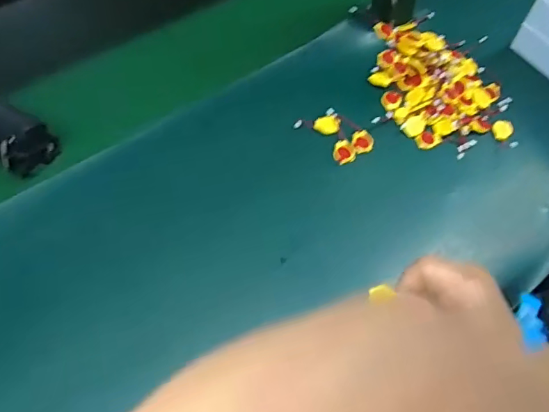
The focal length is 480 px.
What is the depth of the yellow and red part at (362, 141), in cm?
50.0
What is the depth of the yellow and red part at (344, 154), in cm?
49.4
